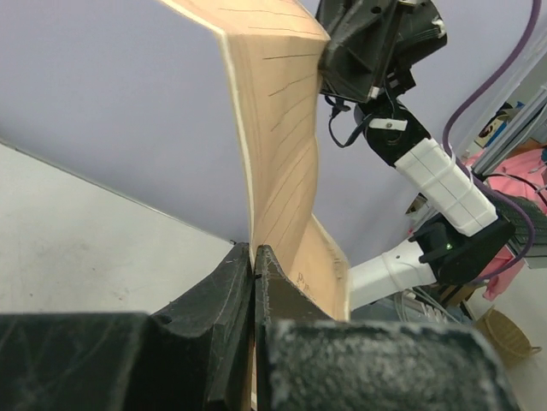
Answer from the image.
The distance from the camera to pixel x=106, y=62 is 73.9 cm.
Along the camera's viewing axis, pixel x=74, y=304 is 57.4 cm out.
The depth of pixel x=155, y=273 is 70.1 cm.
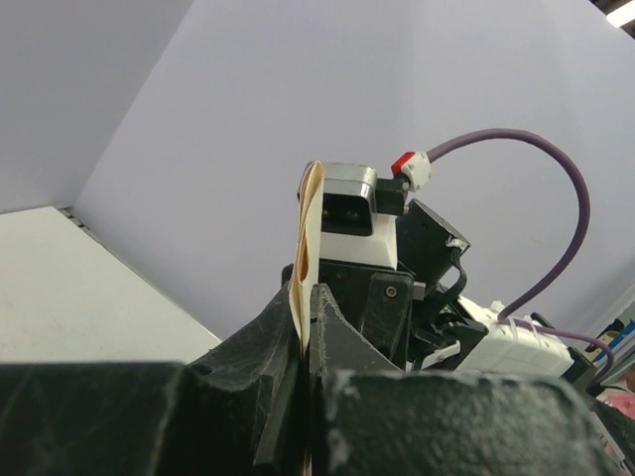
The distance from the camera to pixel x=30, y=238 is 76.1 cm.
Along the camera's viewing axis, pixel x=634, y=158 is 78.8 cm out.
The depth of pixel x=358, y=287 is 24.8 cm.
